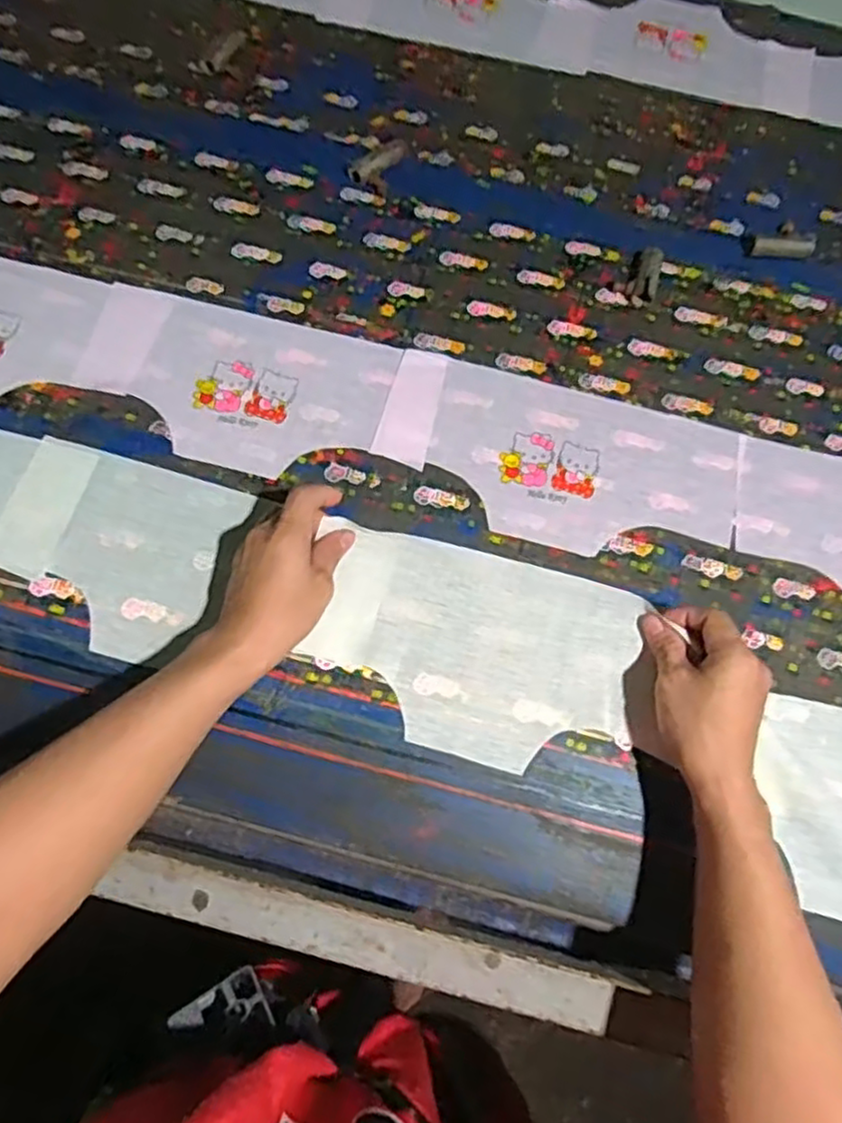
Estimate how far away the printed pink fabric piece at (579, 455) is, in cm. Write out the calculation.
Opposite edges: (378, 423), (735, 516)
Actual size ≈ 31.5 cm
Apparent size = sqrt((735 - 378)^2 + (516 - 423)^2) = 369 px
Focal length ≈ 700 px
Distance from the camera = focal length * actual size / apparent size = 700 * 31.5 / 369 = 59.8 cm
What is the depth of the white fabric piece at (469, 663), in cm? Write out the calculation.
Opposite edges: (292, 650), (629, 735)
Actual size ≈ 26.1 cm
Apparent size = sqrt((629 - 292)^2 + (735 - 650)^2) = 348 px
Distance from the camera = focal length * actual size / apparent size = 700 * 26.1 / 348 = 52.5 cm
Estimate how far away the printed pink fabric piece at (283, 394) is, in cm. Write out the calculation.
Opposite edges: (81, 356), (431, 434)
Actual size ≈ 30.9 cm
Apparent size = sqrt((431 - 81)^2 + (434 - 356)^2) = 359 px
Distance from the camera = focal length * actual size / apparent size = 700 * 30.9 / 359 = 60.3 cm
